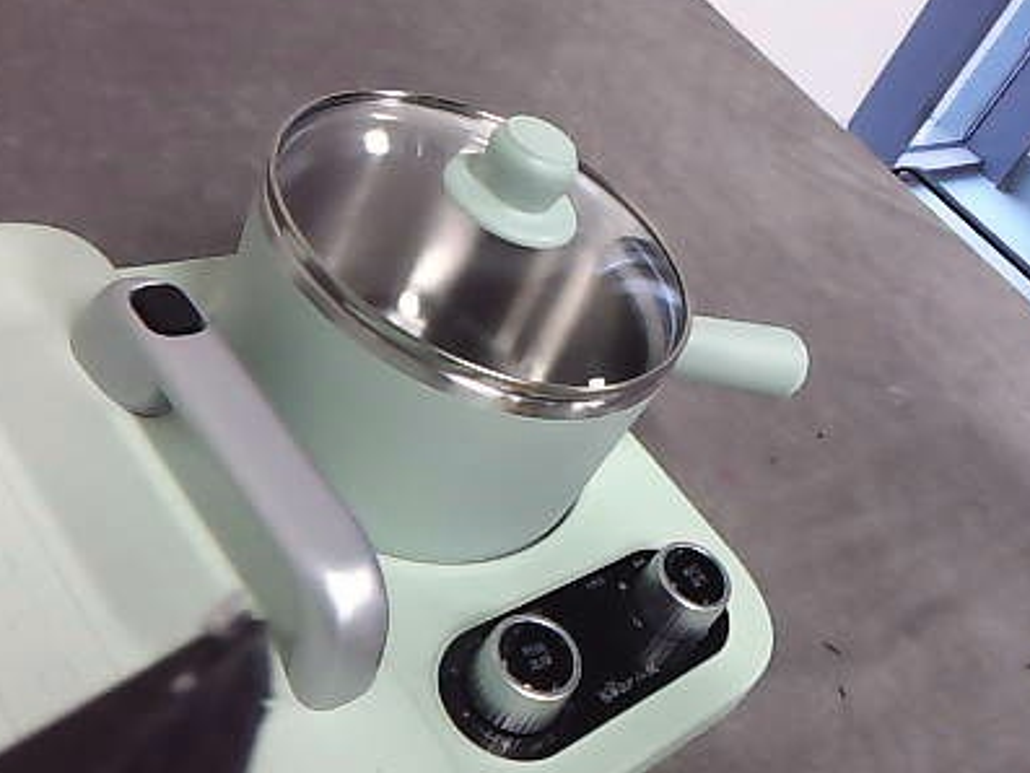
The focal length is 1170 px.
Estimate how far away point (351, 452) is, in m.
0.375
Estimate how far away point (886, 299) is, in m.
0.860
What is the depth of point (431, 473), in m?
0.378
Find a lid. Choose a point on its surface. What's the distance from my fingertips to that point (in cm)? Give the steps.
Where the fingertips would meet: pixel (675, 644), depth ≈ 12.3 cm
Lid: pixel (447, 229), depth ≈ 39.8 cm
Ahead = object depth − fingertip depth = 39.8 − 12.3 = 27.5 cm
Right of the fingertips ≈ -7.5 cm
Down from the fingertips ≈ -7.4 cm
Straight-line distance = √(ahead² + right² + down²) = √(27.5² + (-7.5)² + (-7.4)²) = 29.4 cm
